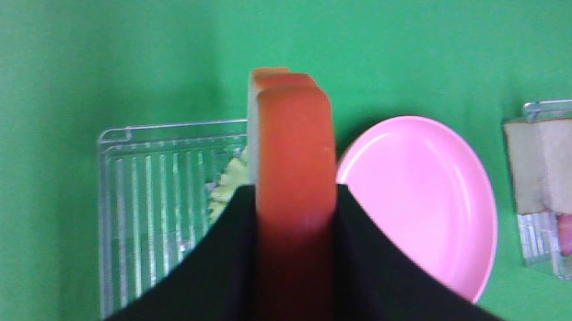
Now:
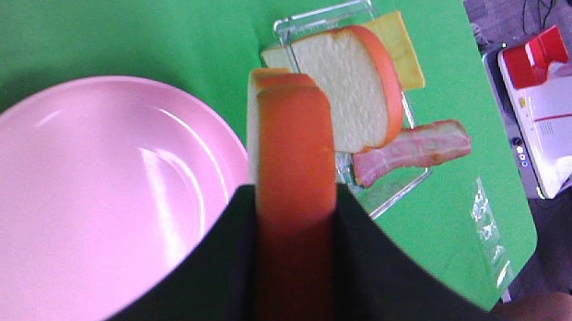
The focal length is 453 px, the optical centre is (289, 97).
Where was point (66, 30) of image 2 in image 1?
[392, 84]
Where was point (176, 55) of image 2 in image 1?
[448, 113]
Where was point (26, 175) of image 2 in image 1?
[365, 167]
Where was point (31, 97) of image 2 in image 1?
[384, 121]
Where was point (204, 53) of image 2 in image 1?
[465, 116]
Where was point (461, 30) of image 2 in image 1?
out of view
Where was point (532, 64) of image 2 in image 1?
out of view
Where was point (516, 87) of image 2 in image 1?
out of view
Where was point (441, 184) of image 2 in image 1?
out of view
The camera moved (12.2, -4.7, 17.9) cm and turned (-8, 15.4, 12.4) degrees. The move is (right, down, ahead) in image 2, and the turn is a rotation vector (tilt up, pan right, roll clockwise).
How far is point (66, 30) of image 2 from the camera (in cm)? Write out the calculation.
In image 1: (392, 84)
Lens distortion: small
Without the rotation = (392, 84) rotated by (8, -15.4, -12.4) degrees = (258, 12)
Disparity in x = 258 − 66 = 192 px
Pixels from centre = 258 − 289 = -31 px
Depth = (focal length × move right − pixels from centre × move ahead) / disparity = (453 × 12.2 − (-31) × 17.9) / 192 = (5526.6 − (-554.9)) / 192 = 6081.5 / 192 = 31.7 cm
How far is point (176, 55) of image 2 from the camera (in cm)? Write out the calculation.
In image 1: (448, 113)
Lens distortion: small
Without the rotation = (448, 113) rotated by (8, -15.4, -12.4) degrees = (315, 30)
Disparity in x = 315 − 176 = 139 px
Pixels from centre = 315 − 289 = 26 px
Depth = (focal length × move right − pixels from centre × move ahead) / disparity = (453 × 12.2 − 26 × 17.9) / 139 = (5526.6 − 465.4) / 139 = 5061.2 / 139 = 36.4 cm
